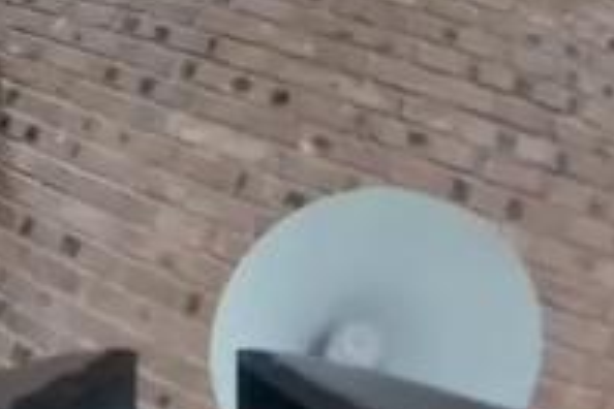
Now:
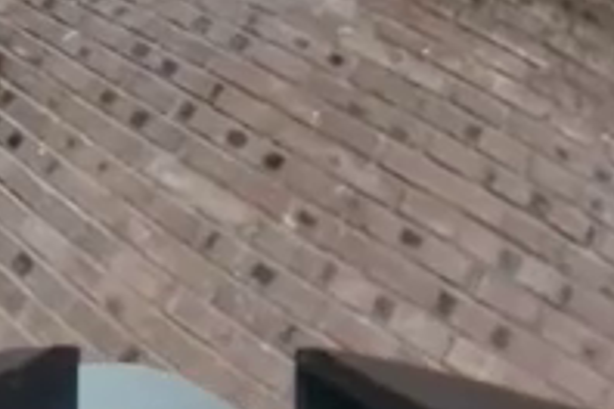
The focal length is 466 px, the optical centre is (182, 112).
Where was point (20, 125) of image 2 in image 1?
[33, 118]
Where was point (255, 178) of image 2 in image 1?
[267, 115]
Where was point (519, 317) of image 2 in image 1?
[527, 188]
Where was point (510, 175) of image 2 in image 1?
[491, 66]
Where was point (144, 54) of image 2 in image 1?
[135, 26]
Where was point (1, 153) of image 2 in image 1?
[21, 149]
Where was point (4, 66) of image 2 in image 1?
[2, 67]
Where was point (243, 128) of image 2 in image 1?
[245, 74]
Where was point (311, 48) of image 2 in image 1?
out of view
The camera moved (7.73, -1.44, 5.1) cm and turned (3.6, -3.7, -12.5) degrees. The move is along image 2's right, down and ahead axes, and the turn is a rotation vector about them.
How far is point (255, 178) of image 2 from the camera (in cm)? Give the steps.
Same point in image 1: (267, 115)
Lens distortion: small
With the camera's turn undone = (267, 115) rotated by (-3.6, 3.7, 12.5) degrees = (293, 166)
Parallax in x = 293 - 255 = 38 px
Pixels from centre = 293 - 182 = 111 px
Depth = (focal length * move right - pixels from centre * move ahead) / parallax = (466 * 7.73 - 111 * 5.1) / 38 = (3602.18 - 566.1) / 38 = 3036.08 / 38 = 79.9 cm
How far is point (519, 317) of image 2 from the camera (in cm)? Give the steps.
Same point in image 1: (527, 188)
Lens distortion: too large to triangulate
Depth: about 63.1 cm
